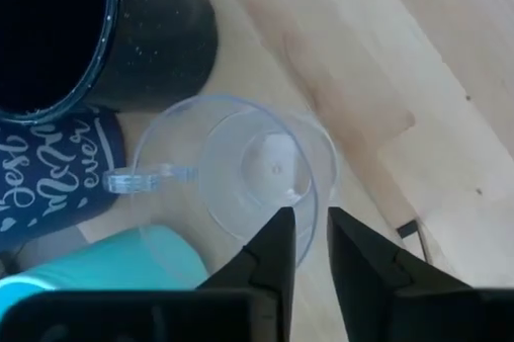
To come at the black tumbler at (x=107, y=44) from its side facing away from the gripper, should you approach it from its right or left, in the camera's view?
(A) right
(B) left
(B) left
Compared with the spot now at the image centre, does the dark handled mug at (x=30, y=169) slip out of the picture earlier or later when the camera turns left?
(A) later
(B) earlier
(A) later
